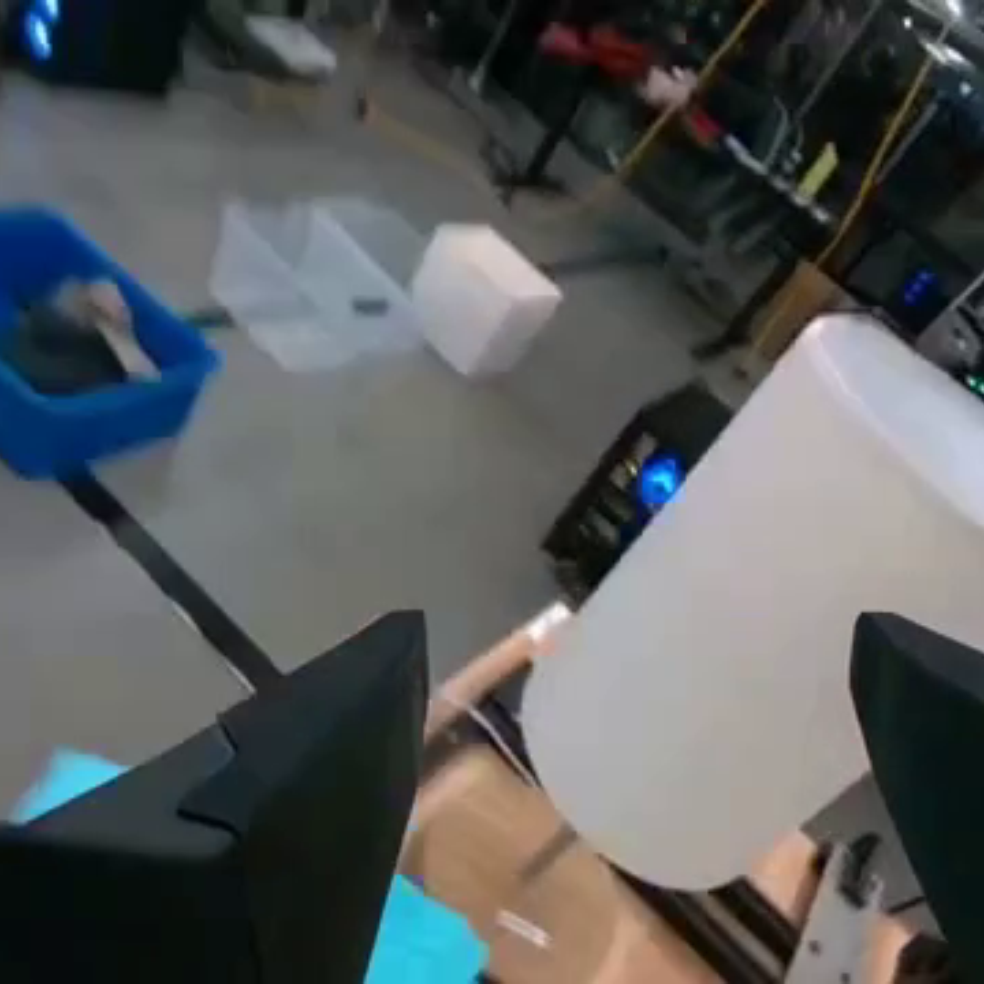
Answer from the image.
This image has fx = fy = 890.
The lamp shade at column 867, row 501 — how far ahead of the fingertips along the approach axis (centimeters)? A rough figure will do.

22

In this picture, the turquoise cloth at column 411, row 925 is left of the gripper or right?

left

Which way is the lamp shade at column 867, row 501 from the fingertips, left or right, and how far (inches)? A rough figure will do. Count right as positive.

+4

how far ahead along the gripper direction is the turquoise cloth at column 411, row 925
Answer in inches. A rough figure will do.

10

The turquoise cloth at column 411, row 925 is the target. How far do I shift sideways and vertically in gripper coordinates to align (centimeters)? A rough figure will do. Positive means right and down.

-9, +30

